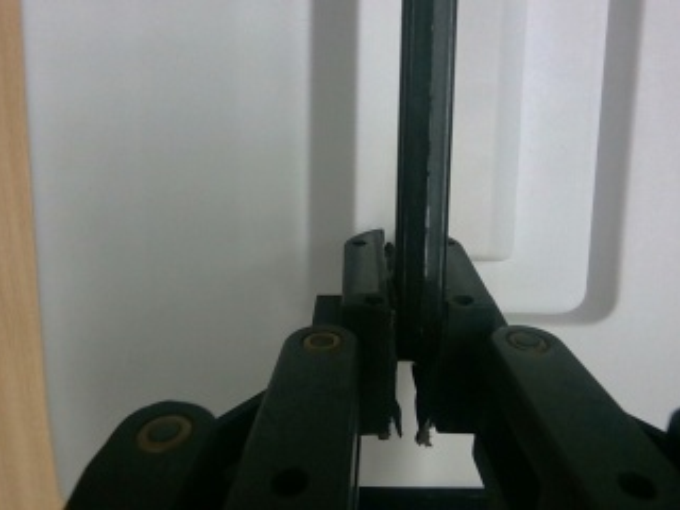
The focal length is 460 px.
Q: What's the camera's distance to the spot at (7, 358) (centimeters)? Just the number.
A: 29.2
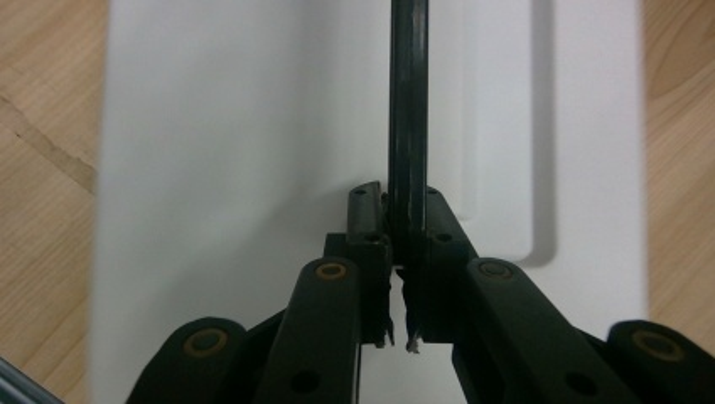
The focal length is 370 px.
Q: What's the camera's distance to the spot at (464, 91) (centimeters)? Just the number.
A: 16.3
